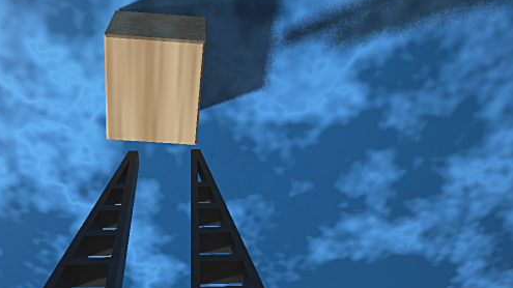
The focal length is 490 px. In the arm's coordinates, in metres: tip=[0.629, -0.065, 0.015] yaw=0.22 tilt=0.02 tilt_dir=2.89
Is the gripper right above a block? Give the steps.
Block: pixel (153, 77)
Where the gripper would land: (168, 122)
Offset right in the picture ≈ -0.004 m
Offset up in the picture ≈ 0.018 m
Picture right, in the arm's axes = (cos(yaw), sin(yaw)) = (cos(0.22), sin(0.22)) = (0.976, 0.218)
Picture up, in the arm's axes = (-sin(yaw), cos(yaw)) = (-0.218, 0.976)
Move = offset right × picture right + offset up × picture up = -0.004 × (0.976, 0.218) + 0.018 × (-0.218, 0.976) = (-0.008, 0.017) m
Target = tip + move = (0.629, -0.065) + (-0.008, 0.017) = (0.621, -0.048) m
Distance to move = √((-0.008)² + 0.017²) = 0.019 m
Lined up (within 0.02 m)? 0.019 < 0.02, so yes
